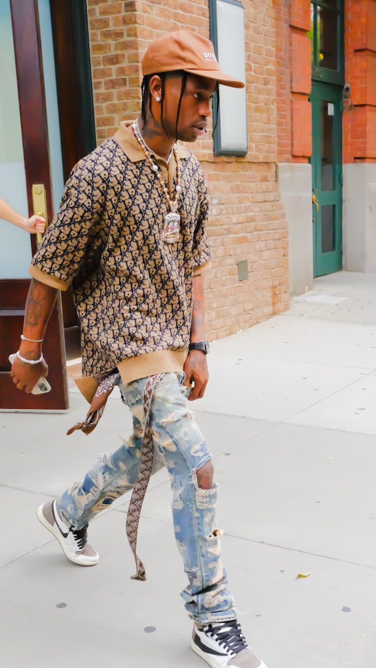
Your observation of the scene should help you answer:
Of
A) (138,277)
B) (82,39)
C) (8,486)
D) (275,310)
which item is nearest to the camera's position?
(138,277)

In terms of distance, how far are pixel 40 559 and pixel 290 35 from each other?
287 inches

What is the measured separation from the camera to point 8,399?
212 inches

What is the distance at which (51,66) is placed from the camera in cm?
636

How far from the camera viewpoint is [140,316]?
97.8 inches

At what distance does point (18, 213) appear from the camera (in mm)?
5454

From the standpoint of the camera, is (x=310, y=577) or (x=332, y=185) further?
(x=332, y=185)

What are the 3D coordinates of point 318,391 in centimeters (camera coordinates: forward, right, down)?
(561, 93, 41)

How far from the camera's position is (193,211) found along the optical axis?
264 cm

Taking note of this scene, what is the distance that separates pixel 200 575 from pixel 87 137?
16.0ft

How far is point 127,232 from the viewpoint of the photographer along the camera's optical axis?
2454mm

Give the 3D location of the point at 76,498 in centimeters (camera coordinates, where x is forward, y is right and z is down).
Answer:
(298, -42, 62)

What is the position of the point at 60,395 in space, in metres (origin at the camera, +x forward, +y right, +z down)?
(5.27, -0.85, 0.41)

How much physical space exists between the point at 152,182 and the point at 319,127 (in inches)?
349

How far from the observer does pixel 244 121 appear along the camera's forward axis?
765 centimetres

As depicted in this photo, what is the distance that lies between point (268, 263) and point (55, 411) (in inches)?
142

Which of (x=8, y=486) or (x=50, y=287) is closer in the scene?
(x=50, y=287)

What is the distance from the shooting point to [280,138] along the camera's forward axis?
29.1 feet

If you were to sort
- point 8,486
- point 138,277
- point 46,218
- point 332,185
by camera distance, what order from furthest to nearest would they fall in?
point 332,185, point 46,218, point 8,486, point 138,277

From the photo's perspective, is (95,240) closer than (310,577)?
Yes

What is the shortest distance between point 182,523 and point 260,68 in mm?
6390

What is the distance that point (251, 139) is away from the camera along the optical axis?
7.87 m

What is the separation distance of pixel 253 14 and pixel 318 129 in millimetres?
3270
